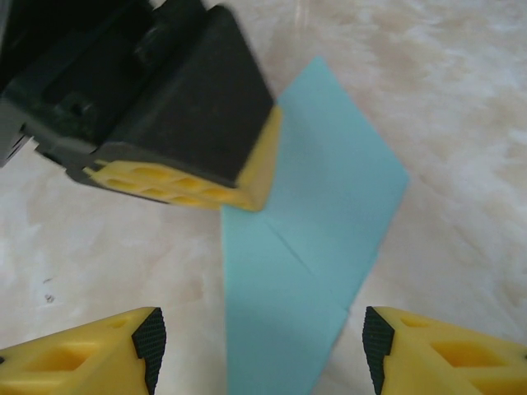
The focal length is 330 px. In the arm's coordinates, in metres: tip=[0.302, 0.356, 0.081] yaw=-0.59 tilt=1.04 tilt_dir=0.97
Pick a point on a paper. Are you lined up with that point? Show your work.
Paper: at (273, 354)
Spot straight below the gripper: (263, 355)
Offset right in the picture ≈ 0.004 m
Offset up in the picture ≈ 0.001 m
Picture right, in the arm's axes = (cos(yaw), sin(yaw)) = (cos(-0.59), sin(-0.59)) = (0.831, -0.556)
Picture up, in the arm's axes = (-sin(yaw), cos(yaw)) = (0.556, 0.831)
Move = offset right * picture right + offset up * picture up = 0.004 * (0.831, -0.556) + 0.001 * (0.556, 0.831) = (0.004, -0.001) m
Target = tip + move = (0.302, 0.356) + (0.004, -0.001) = (0.306, 0.355) m
Distance to move = sqrt(0.004^2 + (-0.001)^2) = 0.004 m
Lined up (within 0.02 m)? 0.004 < 0.02, so yes
